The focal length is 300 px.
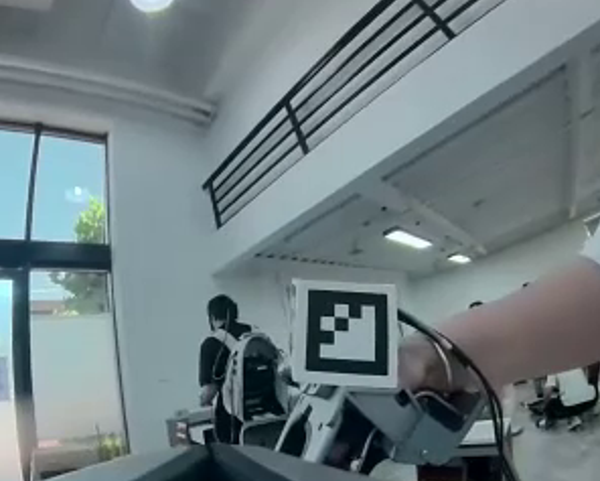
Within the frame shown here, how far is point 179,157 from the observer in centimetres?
562.9

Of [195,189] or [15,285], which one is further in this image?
[195,189]

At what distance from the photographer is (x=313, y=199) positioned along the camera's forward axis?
402.0 cm

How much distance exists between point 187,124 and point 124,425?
5.81m

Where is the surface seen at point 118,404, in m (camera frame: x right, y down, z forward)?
(-2.441, 2.267, 3.314)

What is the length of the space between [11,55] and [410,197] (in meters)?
6.76

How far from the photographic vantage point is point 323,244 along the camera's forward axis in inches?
239.42

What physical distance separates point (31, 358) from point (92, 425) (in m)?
1.26

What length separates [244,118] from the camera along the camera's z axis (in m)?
5.35

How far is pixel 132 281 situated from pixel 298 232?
2.81m

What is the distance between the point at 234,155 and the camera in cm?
514.7

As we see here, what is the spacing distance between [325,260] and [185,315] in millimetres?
3608

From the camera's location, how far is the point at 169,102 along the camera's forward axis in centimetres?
543.2

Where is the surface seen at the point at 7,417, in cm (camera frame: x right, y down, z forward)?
(-350.9, 210.1, 220.8)

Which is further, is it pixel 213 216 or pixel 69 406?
pixel 213 216

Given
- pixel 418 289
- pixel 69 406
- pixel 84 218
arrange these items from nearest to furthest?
pixel 69 406 → pixel 84 218 → pixel 418 289

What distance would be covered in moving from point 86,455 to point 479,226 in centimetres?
863.9

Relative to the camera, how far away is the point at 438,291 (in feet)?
30.49

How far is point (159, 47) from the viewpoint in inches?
199.15

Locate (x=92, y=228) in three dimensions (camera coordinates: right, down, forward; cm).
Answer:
(-323.6, -30.8, 414.6)

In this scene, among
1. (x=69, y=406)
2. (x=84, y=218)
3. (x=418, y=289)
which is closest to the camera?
(x=69, y=406)

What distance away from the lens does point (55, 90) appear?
164.85 inches

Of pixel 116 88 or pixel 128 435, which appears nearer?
pixel 128 435
